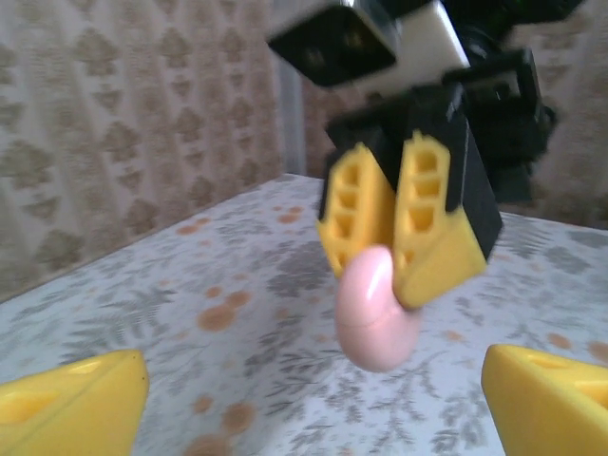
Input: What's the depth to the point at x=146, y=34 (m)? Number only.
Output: 0.610
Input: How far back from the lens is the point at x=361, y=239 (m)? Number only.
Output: 0.154
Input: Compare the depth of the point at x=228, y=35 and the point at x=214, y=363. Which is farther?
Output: point at x=228, y=35
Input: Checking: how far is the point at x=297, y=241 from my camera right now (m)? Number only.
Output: 0.605
